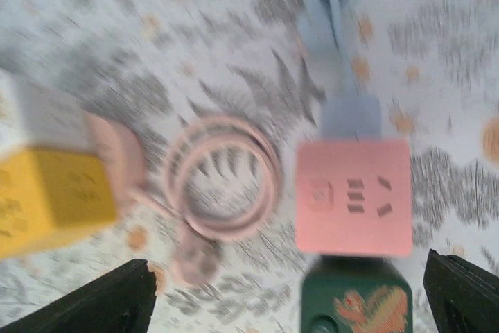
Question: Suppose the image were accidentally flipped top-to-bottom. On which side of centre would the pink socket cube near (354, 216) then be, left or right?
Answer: right

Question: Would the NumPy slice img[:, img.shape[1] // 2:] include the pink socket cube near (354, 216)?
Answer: yes

